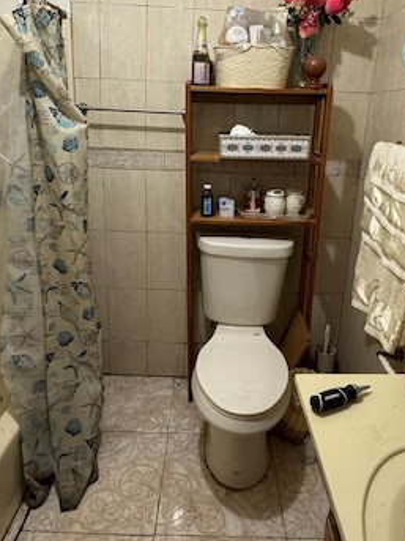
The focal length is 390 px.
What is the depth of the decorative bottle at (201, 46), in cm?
147.9
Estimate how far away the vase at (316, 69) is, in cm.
146.3
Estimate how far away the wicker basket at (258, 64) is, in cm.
143.5
